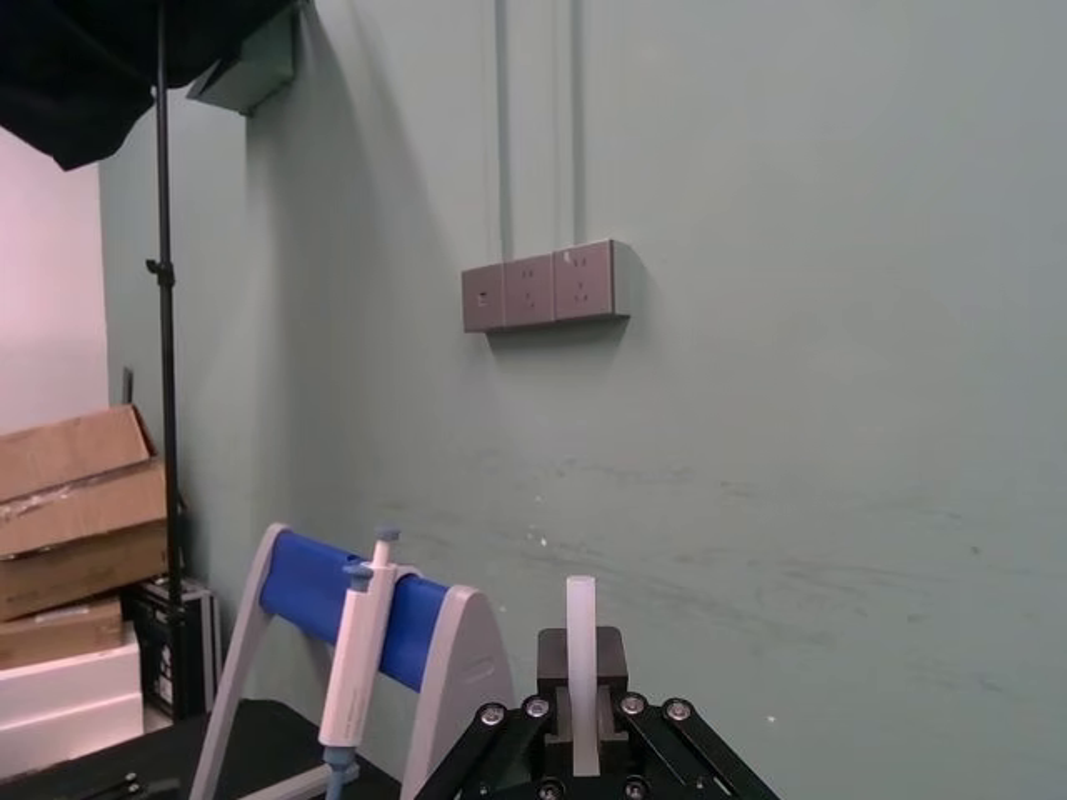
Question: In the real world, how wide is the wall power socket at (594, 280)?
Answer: To fit around the wall power socket at (594, 280), the fingers should spread 3.3 inches.

